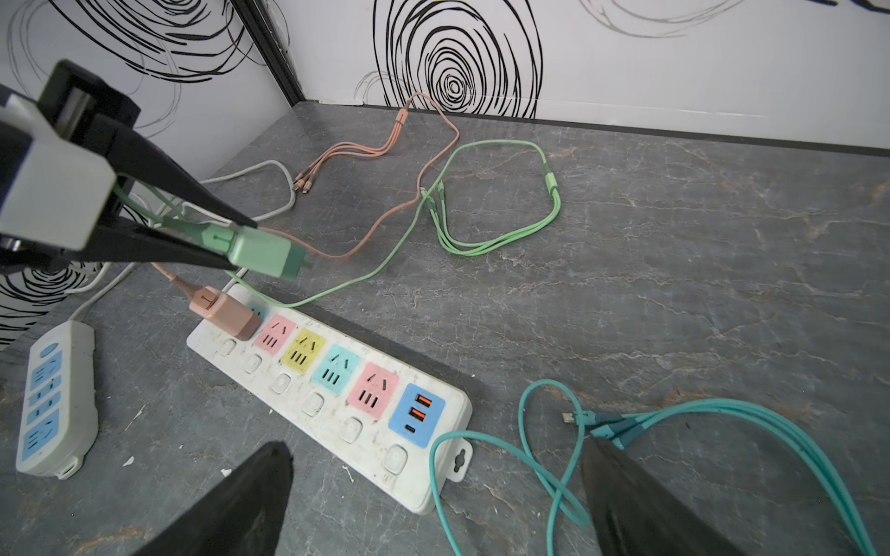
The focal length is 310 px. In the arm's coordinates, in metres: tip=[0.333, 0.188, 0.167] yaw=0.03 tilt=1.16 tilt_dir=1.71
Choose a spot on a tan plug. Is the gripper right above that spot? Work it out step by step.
Tan plug: pixel (224, 313)
Where the gripper would land: (486, 503)
Offset right in the image ≈ -0.216 m
Offset up in the image ≈ 0.134 m
Image right, in the arm's axes = (cos(yaw), sin(yaw)) = (cos(0.03), sin(0.03)) = (1.000, 0.030)
Image up, in the arm's axes = (-sin(yaw), cos(yaw)) = (-0.030, 1.000)
Move = offset right · image right + offset up · image up = -0.216 · (1.000, 0.030) + 0.134 · (-0.030, 1.000) = (-0.220, 0.128) m
Goal = tip + move = (0.333, 0.188) + (-0.220, 0.128) = (0.113, 0.316) m
Distance to move = √((-0.220)² + 0.128²) = 0.255 m
Lined up (within 0.02 m)? 0.255 ≥ 0.02, so no
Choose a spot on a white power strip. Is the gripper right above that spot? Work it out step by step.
White power strip: pixel (332, 418)
Where the gripper would land: (486, 503)
Offset right in the image ≈ -0.112 m
Offset up in the image ≈ 0.052 m
Image right, in the arm's axes = (cos(yaw), sin(yaw)) = (cos(0.03), sin(0.03)) = (1.000, 0.030)
Image up, in the arm's axes = (-sin(yaw), cos(yaw)) = (-0.030, 1.000)
Move = offset right · image right + offset up · image up = -0.112 · (1.000, 0.030) + 0.052 · (-0.030, 1.000) = (-0.114, 0.049) m
Goal = tip + move = (0.333, 0.188) + (-0.114, 0.049) = (0.219, 0.237) m
Distance to move = √((-0.114)² + 0.049²) = 0.124 m
Lined up (within 0.02 m)? 0.124 ≥ 0.02, so no
